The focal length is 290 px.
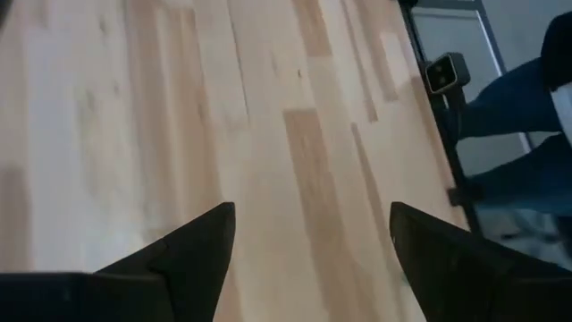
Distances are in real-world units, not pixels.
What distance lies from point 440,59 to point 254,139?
0.941ft

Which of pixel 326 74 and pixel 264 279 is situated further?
pixel 326 74

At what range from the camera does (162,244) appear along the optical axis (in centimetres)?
7.0

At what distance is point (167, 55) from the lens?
0.336 meters

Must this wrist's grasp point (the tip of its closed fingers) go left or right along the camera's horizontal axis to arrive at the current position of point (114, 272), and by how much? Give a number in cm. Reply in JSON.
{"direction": "left", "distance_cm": 4.5}

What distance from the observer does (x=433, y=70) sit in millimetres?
417

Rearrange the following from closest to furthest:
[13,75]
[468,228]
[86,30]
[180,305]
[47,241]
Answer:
[180,305]
[47,241]
[13,75]
[86,30]
[468,228]

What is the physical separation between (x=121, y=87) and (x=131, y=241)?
0.544 feet

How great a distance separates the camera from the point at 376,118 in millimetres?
398

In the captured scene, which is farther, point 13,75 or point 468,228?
point 468,228

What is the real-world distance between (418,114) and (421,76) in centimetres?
6.4

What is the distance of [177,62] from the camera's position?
338 millimetres

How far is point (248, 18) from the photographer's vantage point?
37.8cm

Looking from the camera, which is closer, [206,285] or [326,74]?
[206,285]

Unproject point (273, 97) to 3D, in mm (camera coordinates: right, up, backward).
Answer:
(-17, 82, -362)

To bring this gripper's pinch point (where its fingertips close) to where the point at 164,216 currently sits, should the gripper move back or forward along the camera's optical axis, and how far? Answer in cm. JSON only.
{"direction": "forward", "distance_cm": 18.7}

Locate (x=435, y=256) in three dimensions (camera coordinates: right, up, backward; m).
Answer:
(0.040, -0.025, -0.079)

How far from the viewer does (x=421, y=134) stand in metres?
0.413

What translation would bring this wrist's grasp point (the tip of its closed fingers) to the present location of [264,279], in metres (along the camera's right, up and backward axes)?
(-0.036, -0.105, -0.200)

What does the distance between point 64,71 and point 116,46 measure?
0.058m

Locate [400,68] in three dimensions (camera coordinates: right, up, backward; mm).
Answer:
(169, 143, -432)

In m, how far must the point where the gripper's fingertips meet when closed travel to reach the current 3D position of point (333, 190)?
0.251

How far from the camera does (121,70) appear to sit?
0.318m

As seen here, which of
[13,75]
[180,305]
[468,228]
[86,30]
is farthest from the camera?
[468,228]

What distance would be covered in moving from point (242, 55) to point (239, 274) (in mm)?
260

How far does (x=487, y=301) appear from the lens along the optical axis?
62 millimetres

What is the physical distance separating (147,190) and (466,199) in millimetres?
409
